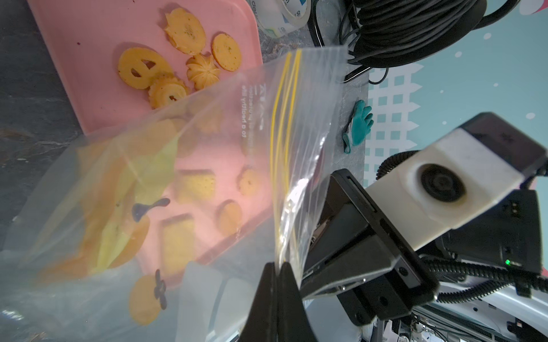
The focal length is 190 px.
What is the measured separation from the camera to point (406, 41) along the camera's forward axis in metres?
0.35

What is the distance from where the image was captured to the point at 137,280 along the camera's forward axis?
198mm

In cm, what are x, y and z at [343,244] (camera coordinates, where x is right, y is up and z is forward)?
(4.4, -4.8, 12.4)

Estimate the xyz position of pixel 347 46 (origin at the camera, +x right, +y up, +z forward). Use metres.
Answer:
(0.189, 0.298, 0.508)

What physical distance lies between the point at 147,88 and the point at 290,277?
8.11 inches

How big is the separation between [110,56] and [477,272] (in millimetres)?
351

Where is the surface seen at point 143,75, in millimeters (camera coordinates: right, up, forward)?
(-126, 80, 182)

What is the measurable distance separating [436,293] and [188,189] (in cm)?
23.8

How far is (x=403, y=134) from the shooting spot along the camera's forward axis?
2.228ft

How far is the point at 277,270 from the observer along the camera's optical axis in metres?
0.08

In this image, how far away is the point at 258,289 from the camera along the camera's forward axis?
2.96 inches

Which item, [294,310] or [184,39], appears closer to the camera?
[294,310]

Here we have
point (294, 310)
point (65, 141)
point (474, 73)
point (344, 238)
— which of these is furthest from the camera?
point (474, 73)

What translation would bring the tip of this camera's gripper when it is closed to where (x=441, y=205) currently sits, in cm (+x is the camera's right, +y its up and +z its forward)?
(8.3, 3.2, 0.1)

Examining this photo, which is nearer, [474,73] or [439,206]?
[439,206]

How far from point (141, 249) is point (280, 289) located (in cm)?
19.1

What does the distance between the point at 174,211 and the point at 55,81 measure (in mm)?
142

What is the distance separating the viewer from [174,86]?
197 millimetres

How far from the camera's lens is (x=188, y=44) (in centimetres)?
20.3

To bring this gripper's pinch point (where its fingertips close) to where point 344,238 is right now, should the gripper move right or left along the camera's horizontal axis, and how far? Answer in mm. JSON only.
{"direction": "right", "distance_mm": 45}

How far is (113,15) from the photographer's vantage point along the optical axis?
0.551 feet

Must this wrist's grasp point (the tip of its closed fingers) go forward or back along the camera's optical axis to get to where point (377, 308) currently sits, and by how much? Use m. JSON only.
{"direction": "forward", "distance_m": 0.046}

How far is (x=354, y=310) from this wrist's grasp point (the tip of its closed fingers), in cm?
9.8

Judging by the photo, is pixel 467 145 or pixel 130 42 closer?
pixel 467 145

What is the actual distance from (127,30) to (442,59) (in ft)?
2.62

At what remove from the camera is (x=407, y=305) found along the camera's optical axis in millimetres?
128

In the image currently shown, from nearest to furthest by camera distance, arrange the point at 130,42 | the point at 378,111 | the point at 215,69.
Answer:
the point at 130,42
the point at 215,69
the point at 378,111
